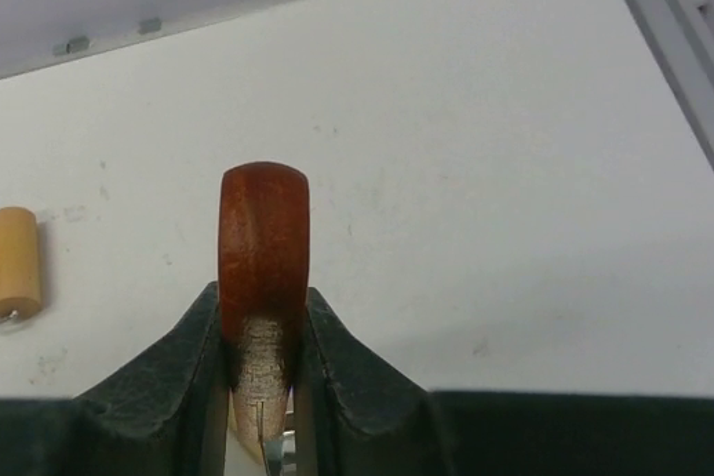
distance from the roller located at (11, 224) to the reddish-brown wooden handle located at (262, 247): 48 centimetres
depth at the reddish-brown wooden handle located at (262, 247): 10 centimetres
